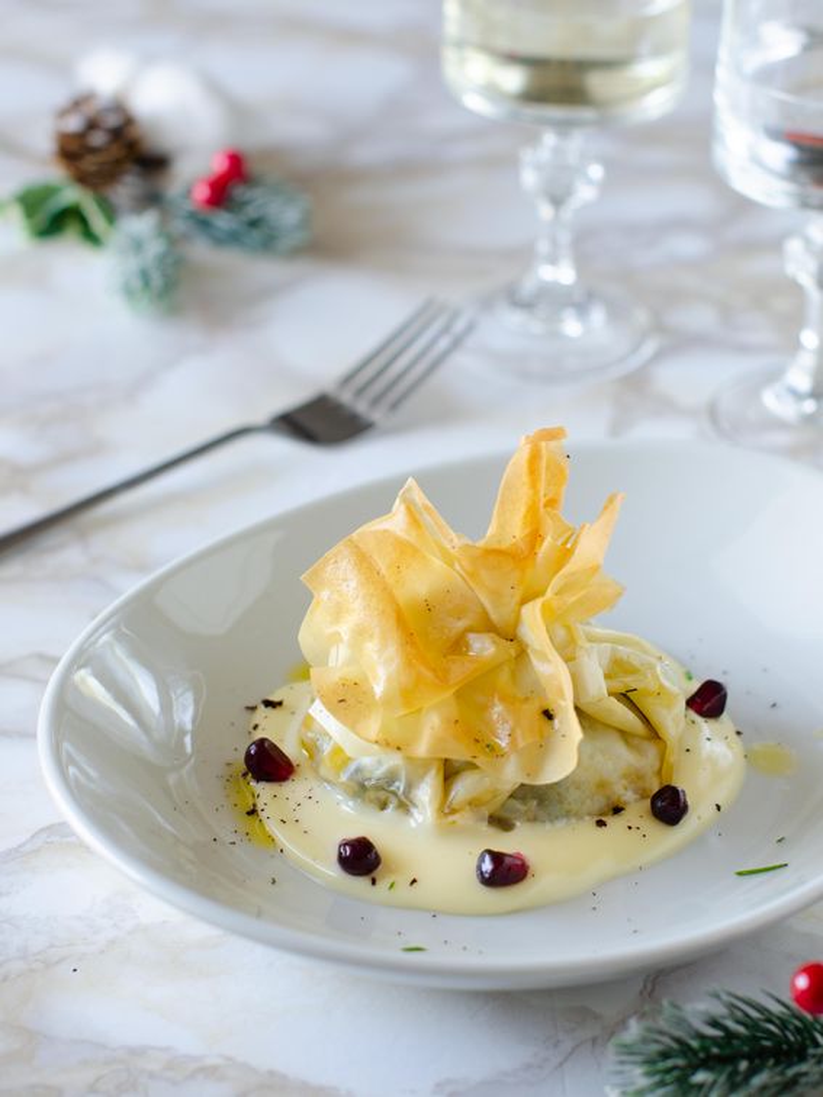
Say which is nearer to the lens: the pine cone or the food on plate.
the food on plate
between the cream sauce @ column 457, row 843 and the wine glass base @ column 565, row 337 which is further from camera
the wine glass base
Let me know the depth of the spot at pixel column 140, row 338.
88.0 cm
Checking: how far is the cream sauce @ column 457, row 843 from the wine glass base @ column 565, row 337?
29.1 cm
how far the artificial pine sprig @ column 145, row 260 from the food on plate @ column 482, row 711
30.2 cm
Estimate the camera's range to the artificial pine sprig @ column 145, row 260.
88.1 cm
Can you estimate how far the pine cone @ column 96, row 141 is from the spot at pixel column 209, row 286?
6.9 cm
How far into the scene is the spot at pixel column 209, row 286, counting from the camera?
91.2 cm
